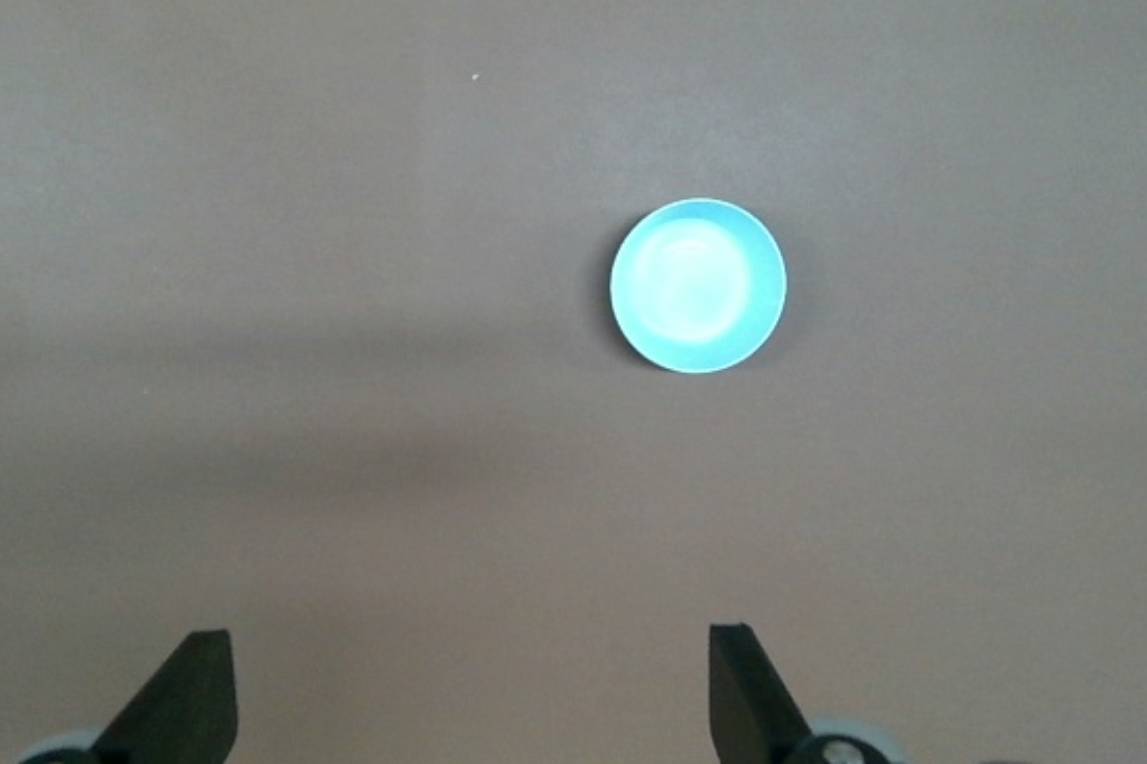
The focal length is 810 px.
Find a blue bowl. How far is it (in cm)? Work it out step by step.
Location: (696, 286)
Opposite edges: (608, 286), (787, 286)
Size in the image = 787 - 608 = 179 px
Real size ~ 12.4 cm
Distance = focal length * real size / size in the image = 810 * 12.4 / 179 = 56.1 cm
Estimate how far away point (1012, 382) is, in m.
0.60
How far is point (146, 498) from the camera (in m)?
0.63
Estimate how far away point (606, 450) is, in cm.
61.6
